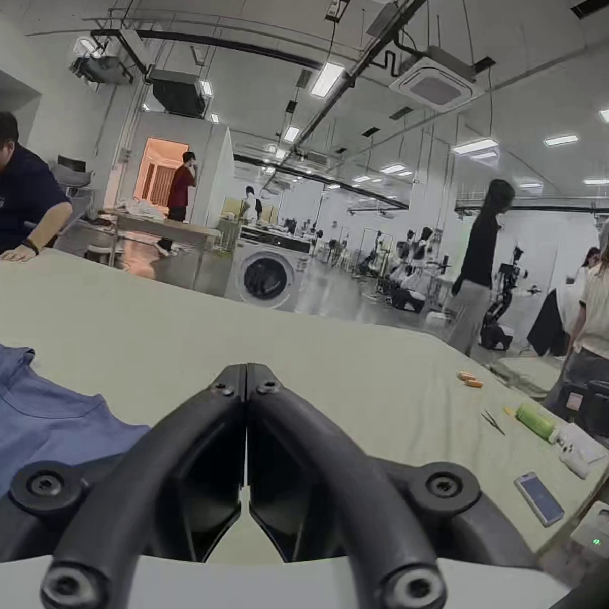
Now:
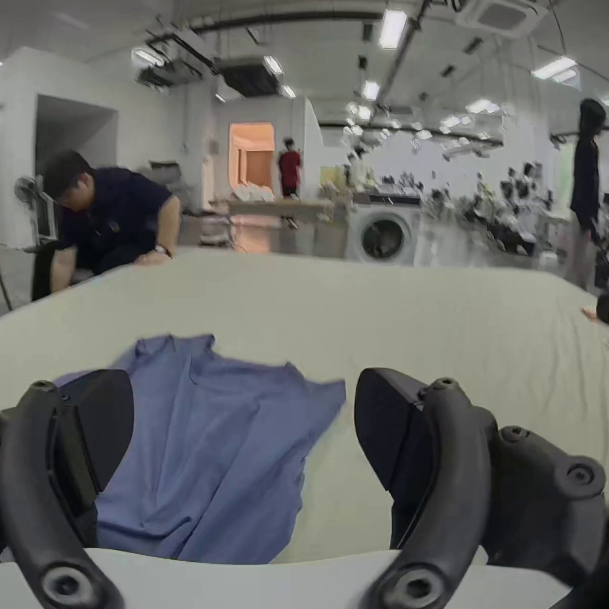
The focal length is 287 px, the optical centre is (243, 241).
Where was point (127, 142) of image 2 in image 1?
[41, 129]
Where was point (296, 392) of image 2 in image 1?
[97, 427]
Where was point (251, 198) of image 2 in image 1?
[141, 214]
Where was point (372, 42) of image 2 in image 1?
[305, 89]
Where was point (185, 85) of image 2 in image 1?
[115, 86]
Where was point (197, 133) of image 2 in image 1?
[112, 138]
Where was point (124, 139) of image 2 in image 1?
[39, 125]
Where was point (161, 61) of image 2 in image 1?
[98, 55]
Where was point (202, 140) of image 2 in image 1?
[115, 145]
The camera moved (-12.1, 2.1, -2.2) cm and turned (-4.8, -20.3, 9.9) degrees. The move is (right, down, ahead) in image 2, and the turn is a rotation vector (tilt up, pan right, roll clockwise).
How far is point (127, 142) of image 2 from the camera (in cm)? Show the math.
Match in image 1: (41, 129)
Lens distortion: too large to triangulate
Depth by eye ≈ 537.5 cm
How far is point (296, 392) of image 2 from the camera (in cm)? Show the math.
Match in image 1: (97, 427)
Lens distortion: too large to triangulate
Depth by eye ≈ 42.5 cm
